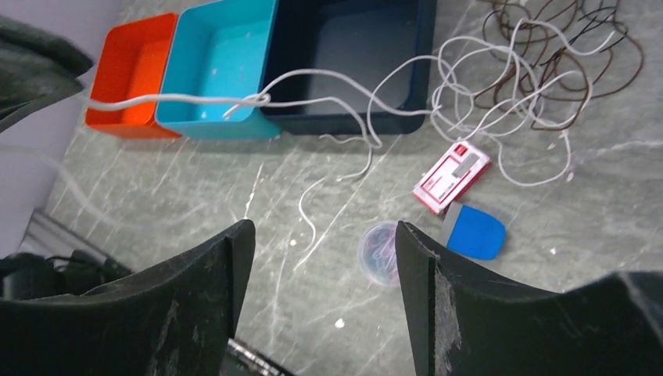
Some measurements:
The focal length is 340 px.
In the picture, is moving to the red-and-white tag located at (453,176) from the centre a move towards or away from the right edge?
towards
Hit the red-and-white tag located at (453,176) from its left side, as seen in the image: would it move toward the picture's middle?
no
